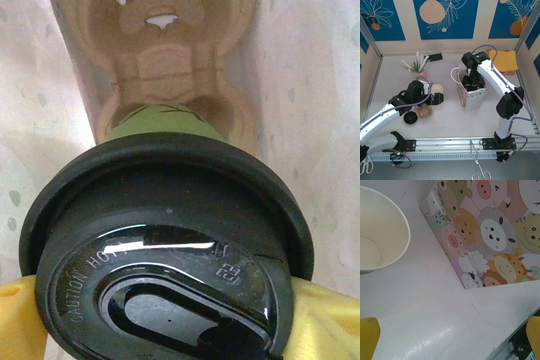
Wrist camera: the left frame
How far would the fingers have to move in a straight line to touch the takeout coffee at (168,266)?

It's 2.8cm.

